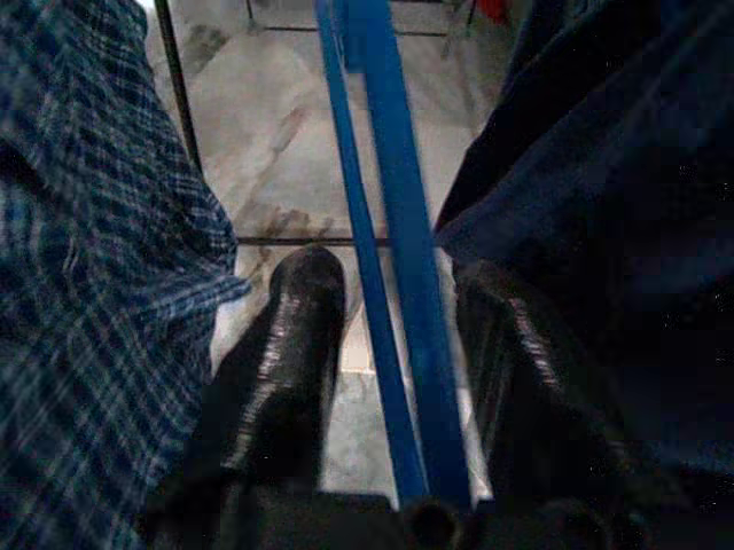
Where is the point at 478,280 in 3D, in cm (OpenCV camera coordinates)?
(2.2, 0.2, 9.2)

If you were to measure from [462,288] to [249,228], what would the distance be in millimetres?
881

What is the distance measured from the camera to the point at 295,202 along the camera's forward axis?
0.97 metres

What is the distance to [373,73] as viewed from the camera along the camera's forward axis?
3.91 inches

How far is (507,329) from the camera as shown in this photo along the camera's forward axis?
0.08m

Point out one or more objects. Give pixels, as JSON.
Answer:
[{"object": "blue hanger", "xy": [396, 265]}]

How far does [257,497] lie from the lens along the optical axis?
0.192ft

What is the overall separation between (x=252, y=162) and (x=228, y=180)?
6.8 centimetres

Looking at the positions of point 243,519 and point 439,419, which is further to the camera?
point 439,419

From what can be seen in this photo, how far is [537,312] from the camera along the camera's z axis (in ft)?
0.25

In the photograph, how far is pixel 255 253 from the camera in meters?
0.92

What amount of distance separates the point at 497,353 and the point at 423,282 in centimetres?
1.8

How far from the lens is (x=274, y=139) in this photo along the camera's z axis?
3.406 ft

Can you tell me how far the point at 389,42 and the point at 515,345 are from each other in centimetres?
7.3

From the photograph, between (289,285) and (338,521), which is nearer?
(338,521)

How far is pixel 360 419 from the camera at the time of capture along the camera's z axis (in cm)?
80.1

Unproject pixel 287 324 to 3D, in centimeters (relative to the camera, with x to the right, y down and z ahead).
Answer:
(-1.2, 0.8, 7.0)

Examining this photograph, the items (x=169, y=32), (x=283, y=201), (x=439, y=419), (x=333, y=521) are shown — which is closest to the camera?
(x=333, y=521)
